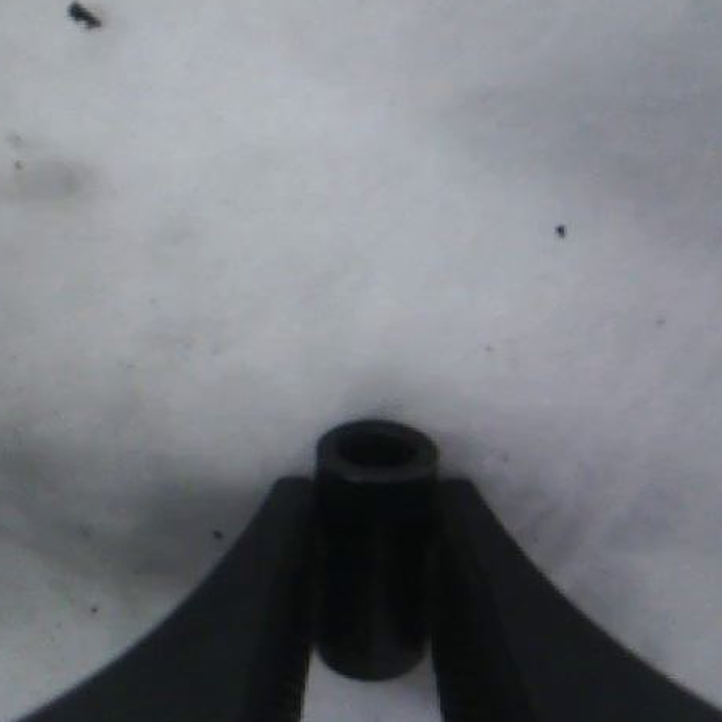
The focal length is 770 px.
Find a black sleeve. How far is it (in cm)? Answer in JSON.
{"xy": [375, 531], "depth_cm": 10.4}
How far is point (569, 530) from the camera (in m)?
0.126
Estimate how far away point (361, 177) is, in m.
0.109
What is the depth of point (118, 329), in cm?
11.7
